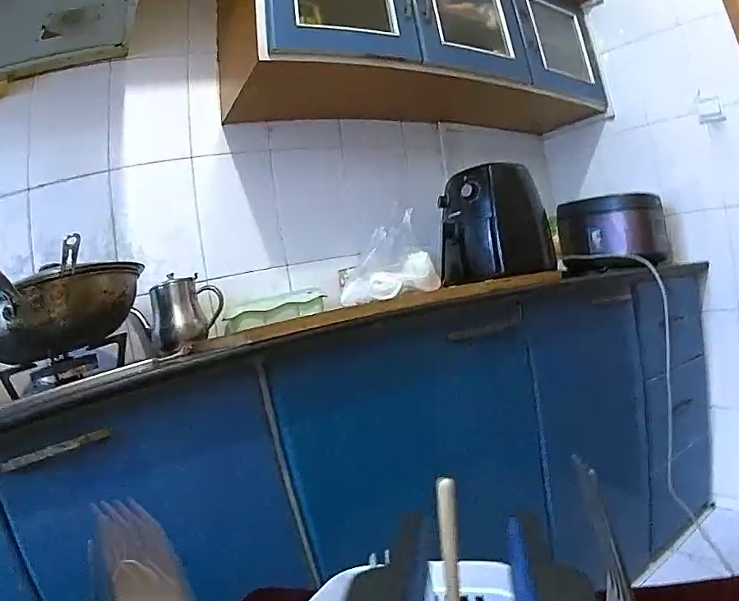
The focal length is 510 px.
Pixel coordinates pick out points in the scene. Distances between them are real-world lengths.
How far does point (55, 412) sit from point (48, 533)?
144 millimetres

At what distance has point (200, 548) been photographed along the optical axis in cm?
55.8

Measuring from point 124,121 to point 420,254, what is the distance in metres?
0.769

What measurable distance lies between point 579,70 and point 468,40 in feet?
1.506

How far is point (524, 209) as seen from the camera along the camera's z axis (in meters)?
1.126

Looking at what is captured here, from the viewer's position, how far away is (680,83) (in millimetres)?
1199

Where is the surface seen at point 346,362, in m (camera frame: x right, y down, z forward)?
(-0.032, 0.083, 0.689)

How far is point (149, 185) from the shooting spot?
1.061 meters

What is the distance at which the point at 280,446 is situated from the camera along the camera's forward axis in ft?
2.075

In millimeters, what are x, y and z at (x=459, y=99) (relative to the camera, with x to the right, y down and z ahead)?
(217, -555, 1284)

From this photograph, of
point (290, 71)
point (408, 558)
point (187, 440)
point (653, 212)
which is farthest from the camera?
point (653, 212)

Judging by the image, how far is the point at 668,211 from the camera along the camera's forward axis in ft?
4.294

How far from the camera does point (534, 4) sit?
1290 mm

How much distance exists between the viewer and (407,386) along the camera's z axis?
2.397 ft

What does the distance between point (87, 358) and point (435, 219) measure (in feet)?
2.685

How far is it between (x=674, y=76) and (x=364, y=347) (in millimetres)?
1274

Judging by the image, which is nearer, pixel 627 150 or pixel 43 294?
pixel 43 294

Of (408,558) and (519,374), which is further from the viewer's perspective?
(519,374)

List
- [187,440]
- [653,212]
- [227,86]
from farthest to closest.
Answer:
[653,212], [227,86], [187,440]

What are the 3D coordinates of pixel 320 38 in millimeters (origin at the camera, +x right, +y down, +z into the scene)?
(-123, -544, 943)

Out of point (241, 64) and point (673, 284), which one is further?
point (673, 284)

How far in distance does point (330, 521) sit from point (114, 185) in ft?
2.834

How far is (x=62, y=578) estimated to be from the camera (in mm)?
465
